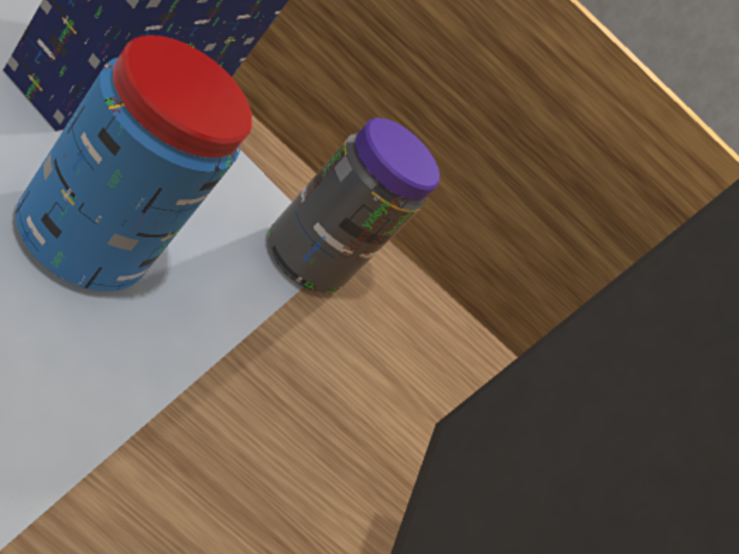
Q1. The surface at <445, 540> and the surface at <205, 163>: how much farther off is the second one? Report lengths in cm. Answer in a sentence.
A1. I'd say 9.6 cm.

Q2. Estimate the camera's range to the jar at <133, 164>. Report lengths in cm. Answer in a sentence.
A2. The camera is 48.8 cm from the jar at <133, 164>.

Q3. How do the surface at <529, 245> and the surface at <150, 105> compare, which is closer to the camera? Answer in a sentence.
A3. The surface at <150, 105> is the nearer one.

Q4. I'm wondering how far the jar at <133, 164> is from the surface at <553, 342>. Report lengths in cm. Tell me briefly.
A4. 23.0 cm

Q5. What distance is the surface at <553, 342> from the camera at? Report lengths in cm. Answer in a sentence.
A5. I'd estimate 46.5 cm.

